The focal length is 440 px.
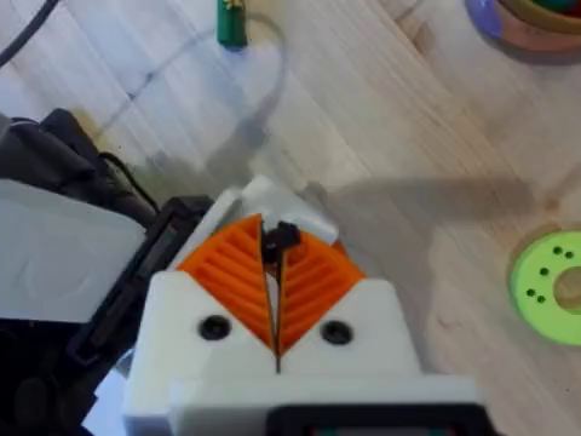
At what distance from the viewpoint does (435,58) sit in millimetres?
374

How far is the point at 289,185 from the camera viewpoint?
40.1 cm

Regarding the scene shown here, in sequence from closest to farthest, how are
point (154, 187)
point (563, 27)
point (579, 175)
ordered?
point (563, 27) → point (579, 175) → point (154, 187)

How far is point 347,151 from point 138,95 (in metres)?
0.208

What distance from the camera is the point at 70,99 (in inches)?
16.95

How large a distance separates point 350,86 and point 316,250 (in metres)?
0.251

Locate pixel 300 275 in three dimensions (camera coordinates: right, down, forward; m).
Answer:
(0.004, 0.021, 0.166)

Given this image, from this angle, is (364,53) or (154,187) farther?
(154,187)

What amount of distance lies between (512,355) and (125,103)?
415 mm

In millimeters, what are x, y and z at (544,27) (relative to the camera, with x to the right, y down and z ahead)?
(160, -121, 288)

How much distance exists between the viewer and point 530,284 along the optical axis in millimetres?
357

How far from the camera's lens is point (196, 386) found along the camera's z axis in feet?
0.350

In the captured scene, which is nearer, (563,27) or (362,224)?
(563,27)

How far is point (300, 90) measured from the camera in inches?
15.48

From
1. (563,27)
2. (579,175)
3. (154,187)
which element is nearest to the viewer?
(563,27)

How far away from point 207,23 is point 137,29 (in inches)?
2.80

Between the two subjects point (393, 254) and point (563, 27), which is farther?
point (393, 254)

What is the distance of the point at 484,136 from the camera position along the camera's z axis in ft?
1.221

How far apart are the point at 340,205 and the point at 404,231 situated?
59 millimetres

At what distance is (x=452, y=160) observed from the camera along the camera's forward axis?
1.238ft

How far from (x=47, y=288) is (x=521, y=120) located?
360 mm

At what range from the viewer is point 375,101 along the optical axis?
1.259 feet

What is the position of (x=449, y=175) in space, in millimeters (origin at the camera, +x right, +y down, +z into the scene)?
(133, -36, 379)
